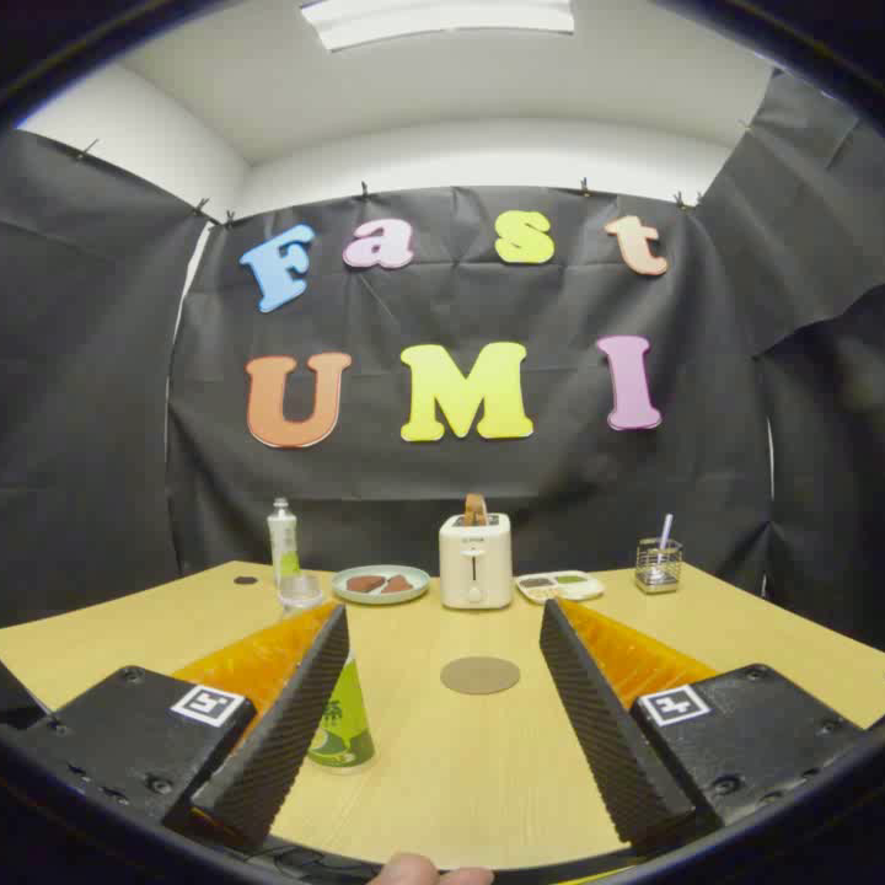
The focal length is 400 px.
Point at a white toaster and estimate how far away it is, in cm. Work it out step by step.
Position in the image: (473, 562)
Edges: (439, 560), (511, 560)
Apparent size = 511 - 439 = 72 px
Real size ≈ 12.1 cm
Distance = focal length · real size / apparent size = 400 · 12.1 / 72 = 67.2 cm
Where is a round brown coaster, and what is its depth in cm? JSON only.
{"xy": [478, 674], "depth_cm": 39.9}
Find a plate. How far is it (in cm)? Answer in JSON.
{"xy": [381, 582], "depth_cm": 76.6}
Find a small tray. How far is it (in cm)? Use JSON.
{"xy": [558, 586], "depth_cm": 68.0}
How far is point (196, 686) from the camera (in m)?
0.064
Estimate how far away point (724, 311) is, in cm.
94.0
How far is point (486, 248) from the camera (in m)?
1.047
